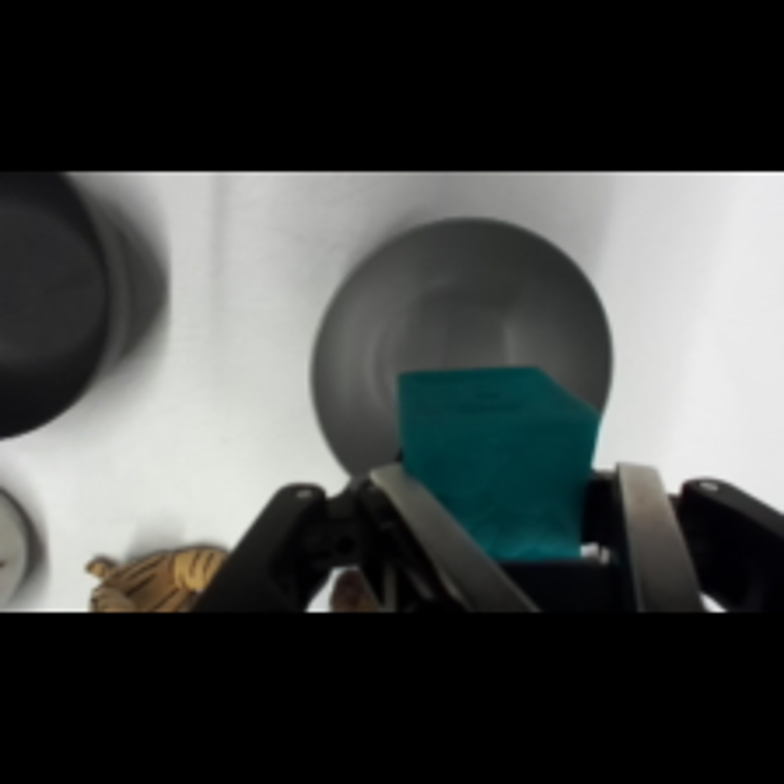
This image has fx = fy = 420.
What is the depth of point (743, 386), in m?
0.313
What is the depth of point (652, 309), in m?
0.300
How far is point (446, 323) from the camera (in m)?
0.294
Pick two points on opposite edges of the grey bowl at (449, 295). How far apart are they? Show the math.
Physical span ≈ 16.5 cm
Opposite edges: (314, 371), (595, 297)
Span in pixels = √((595 − 314)² + (371 − 297)²) = 291 px
